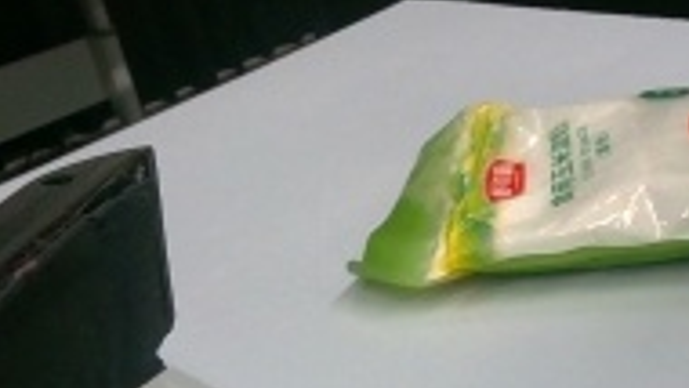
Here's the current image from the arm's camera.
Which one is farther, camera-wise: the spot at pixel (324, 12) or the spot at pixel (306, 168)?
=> The spot at pixel (324, 12) sits farther back.
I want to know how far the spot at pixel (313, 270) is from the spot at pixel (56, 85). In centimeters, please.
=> About 171.6 cm.
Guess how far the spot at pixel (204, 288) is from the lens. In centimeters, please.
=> 36.7 cm or so.
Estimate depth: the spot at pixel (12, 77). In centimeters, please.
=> Around 187.3 cm.
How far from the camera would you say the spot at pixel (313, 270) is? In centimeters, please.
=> Roughly 35.9 cm from the viewpoint.
